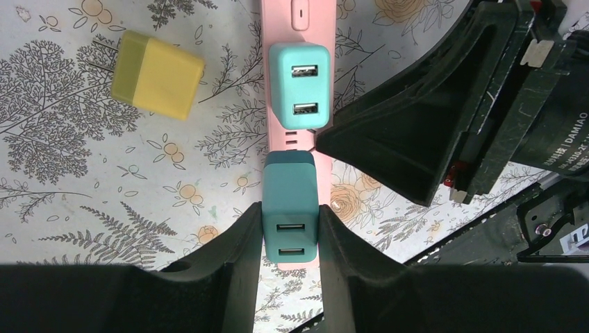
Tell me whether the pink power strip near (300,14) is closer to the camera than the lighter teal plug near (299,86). No
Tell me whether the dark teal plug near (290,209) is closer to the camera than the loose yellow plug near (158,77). Yes
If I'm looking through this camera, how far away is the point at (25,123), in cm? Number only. 19.2
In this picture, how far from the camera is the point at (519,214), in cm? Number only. 31.2
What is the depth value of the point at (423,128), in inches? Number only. 6.1
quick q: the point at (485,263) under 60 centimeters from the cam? Yes
